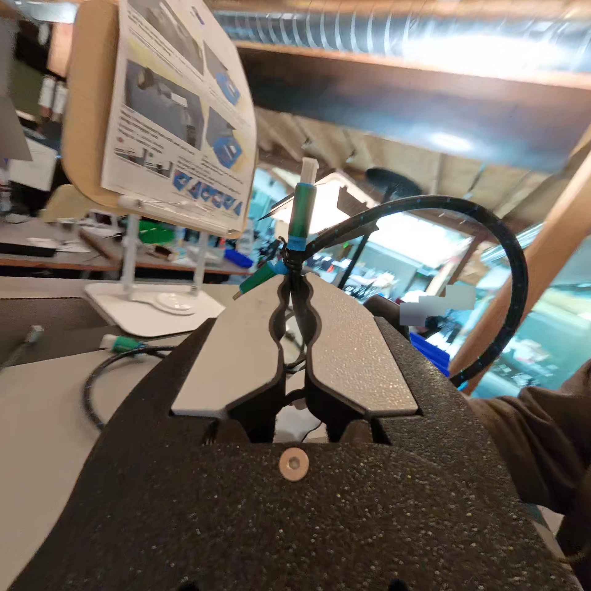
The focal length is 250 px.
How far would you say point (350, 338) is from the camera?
8.5 centimetres

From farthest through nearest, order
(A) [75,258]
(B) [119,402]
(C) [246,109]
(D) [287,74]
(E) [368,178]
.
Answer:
1. (D) [287,74]
2. (E) [368,178]
3. (A) [75,258]
4. (C) [246,109]
5. (B) [119,402]

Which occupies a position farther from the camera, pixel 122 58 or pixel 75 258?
pixel 75 258

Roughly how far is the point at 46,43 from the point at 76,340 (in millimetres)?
7759

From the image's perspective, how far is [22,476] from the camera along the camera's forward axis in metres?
0.163

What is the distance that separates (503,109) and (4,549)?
8.950 feet

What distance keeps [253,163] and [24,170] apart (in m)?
2.369

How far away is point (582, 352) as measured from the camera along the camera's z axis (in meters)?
2.983

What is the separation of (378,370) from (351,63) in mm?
3028

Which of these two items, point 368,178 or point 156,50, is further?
point 368,178

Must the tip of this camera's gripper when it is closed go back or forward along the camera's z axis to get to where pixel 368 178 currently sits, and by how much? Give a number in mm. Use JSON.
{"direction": "forward", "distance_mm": 1568}

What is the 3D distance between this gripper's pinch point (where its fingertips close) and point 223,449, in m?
0.102

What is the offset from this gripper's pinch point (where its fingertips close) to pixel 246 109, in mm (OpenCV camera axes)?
(-103, -382, 379)

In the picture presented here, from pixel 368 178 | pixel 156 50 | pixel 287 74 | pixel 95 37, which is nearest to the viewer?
pixel 95 37

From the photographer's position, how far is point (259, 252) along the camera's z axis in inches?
190.17

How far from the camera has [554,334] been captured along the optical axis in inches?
137.80

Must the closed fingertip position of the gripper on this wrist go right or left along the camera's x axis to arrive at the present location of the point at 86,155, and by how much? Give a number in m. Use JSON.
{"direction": "left", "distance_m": 0.256}

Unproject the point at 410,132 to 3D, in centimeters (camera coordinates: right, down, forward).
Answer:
(94.6, -134.8, 204.6)

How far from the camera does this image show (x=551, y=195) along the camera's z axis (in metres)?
3.678

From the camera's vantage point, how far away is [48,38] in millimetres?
4581

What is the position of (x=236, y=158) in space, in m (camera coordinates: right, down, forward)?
(-0.120, -0.278, 0.506)

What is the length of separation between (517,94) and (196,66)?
2.383 metres

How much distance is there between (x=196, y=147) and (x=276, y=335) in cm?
44.7

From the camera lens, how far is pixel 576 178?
1515mm

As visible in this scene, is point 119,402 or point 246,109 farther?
point 246,109

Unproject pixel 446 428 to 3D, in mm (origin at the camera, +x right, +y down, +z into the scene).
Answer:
(36, 32, 59)

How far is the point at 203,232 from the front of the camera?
51.9cm
